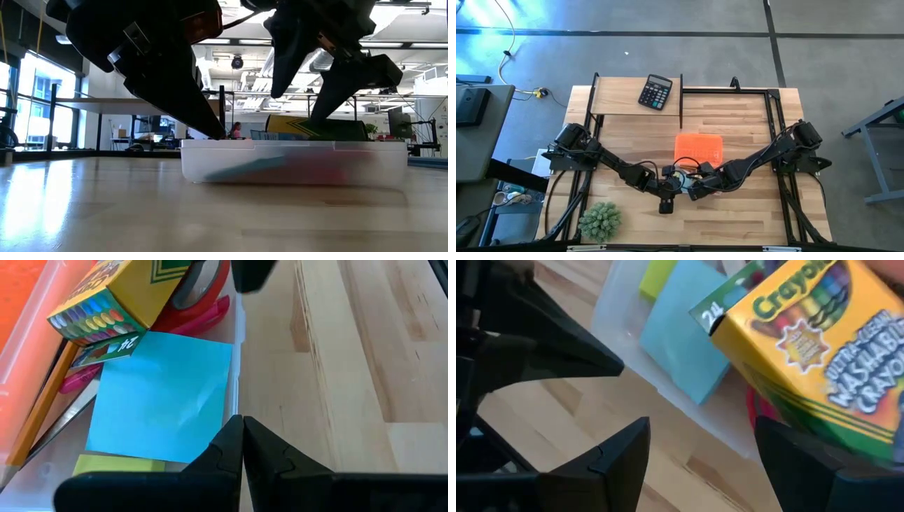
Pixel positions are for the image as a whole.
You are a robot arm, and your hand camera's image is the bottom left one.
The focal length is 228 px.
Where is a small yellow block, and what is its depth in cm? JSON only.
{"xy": [115, 465], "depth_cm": 12.9}
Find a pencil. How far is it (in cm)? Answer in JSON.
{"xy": [43, 402], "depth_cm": 12.5}
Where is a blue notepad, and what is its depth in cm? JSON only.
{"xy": [164, 400], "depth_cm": 13.0}
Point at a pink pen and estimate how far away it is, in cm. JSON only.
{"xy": [199, 323], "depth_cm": 15.5}
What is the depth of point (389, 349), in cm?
18.4
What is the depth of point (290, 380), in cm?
17.0
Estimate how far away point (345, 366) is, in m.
0.176
